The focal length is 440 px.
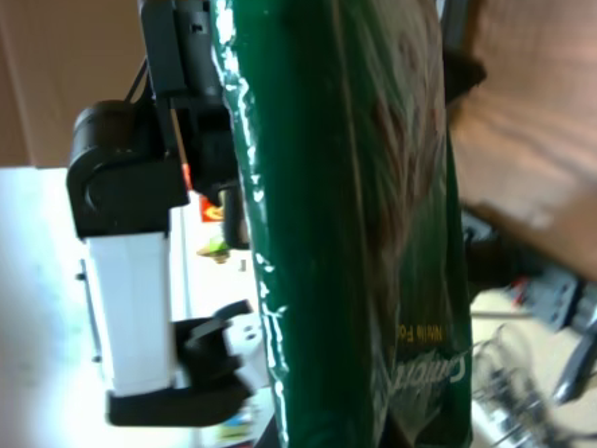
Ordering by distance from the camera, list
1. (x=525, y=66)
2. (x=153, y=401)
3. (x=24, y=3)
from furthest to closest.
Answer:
1. (x=24, y=3)
2. (x=525, y=66)
3. (x=153, y=401)

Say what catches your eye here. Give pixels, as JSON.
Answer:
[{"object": "packet", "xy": [352, 222]}]

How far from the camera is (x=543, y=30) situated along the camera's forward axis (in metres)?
0.446

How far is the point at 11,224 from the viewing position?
2.411m

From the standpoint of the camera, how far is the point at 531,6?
1.502ft

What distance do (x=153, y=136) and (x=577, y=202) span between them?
0.412m

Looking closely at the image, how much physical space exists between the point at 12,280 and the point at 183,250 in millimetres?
912

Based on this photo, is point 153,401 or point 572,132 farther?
point 572,132

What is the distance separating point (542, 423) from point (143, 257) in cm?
48.5

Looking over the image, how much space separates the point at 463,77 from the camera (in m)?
0.289

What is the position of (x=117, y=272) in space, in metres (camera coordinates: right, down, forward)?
(-0.123, 0.033, 0.310)

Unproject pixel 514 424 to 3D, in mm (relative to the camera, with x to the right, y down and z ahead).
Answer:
(278, 258, 538)

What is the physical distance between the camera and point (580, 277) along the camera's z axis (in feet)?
1.388

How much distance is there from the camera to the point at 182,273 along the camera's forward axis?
2.601 meters

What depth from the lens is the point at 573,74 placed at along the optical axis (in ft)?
1.374

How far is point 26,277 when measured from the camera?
2.514 meters

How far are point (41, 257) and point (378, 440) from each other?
9.265ft

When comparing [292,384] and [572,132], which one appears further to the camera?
[572,132]
